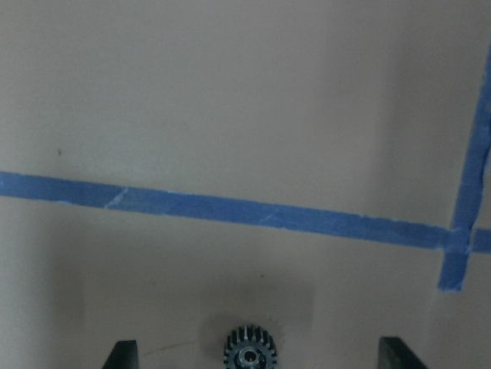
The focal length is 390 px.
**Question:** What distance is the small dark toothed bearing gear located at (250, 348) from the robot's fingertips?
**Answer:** 0.3 centimetres away.

